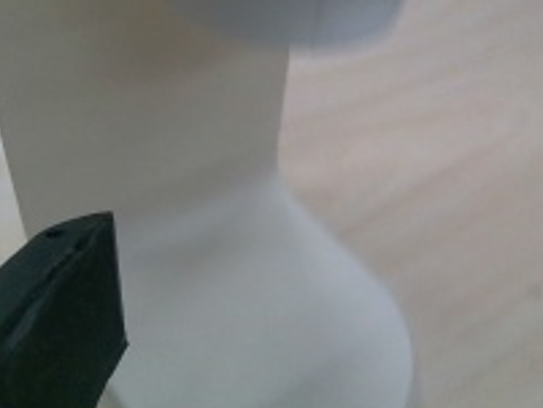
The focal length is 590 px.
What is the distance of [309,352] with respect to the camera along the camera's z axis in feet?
0.668

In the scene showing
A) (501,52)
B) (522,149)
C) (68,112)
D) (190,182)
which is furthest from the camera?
(501,52)

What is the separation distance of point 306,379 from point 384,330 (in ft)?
0.120

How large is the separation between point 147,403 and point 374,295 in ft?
0.305

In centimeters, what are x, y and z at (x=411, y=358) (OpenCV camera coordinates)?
(5.0, 5.5, 20.7)

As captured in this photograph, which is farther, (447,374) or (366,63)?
(366,63)

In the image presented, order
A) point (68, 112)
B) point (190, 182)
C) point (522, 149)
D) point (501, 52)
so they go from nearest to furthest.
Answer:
1. point (68, 112)
2. point (190, 182)
3. point (522, 149)
4. point (501, 52)

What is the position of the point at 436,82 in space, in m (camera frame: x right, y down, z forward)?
(0.108, -0.080, 0.383)

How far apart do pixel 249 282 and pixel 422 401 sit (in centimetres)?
7.5

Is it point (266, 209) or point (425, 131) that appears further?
point (425, 131)

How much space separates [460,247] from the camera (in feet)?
0.857

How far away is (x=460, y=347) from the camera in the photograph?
0.218 meters

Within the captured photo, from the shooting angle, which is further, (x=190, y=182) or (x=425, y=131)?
(x=425, y=131)

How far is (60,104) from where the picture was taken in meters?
0.180

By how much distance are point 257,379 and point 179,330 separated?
0.033 m

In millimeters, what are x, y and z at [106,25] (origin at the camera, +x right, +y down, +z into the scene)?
(-48, -52, 172)

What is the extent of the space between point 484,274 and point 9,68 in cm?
19.8

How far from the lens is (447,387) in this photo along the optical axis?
0.671ft

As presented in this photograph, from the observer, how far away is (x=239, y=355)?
201 mm

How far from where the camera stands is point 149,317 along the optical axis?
8.23 inches

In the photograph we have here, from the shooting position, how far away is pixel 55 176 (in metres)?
0.193

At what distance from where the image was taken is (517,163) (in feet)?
1.045

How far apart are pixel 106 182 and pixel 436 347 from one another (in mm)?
135
